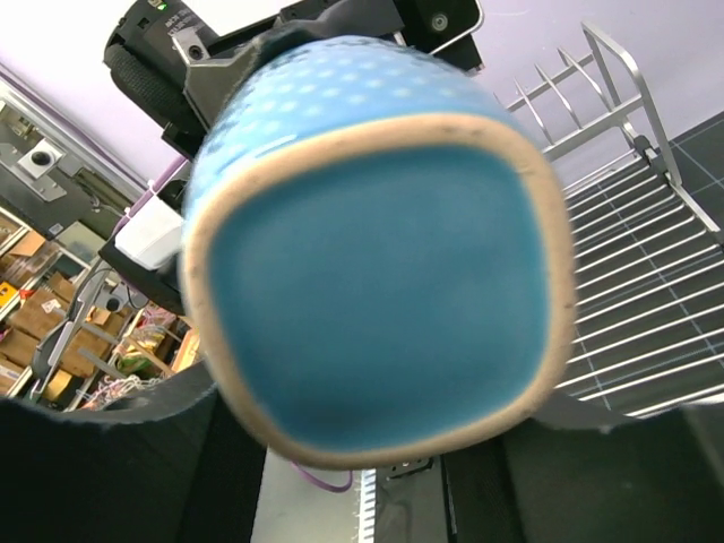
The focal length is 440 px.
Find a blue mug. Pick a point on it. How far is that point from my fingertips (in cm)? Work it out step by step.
Where the fingertips would meet: pixel (355, 324), depth ≈ 14.9 cm
Blue mug: pixel (378, 272), depth ≈ 6.5 cm
Ahead = object depth - fingertip depth = 6.5 - 14.9 = -8.4 cm
Right of the fingertips ≈ 0.5 cm
Down from the fingertips ≈ -1.8 cm
Distance = √(ahead² + right² + down²) = √((-8.4)² + 0.5² + (-1.8)²) = 8.6 cm
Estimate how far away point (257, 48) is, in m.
0.124
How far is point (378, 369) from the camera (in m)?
0.069
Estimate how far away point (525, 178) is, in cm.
6.0
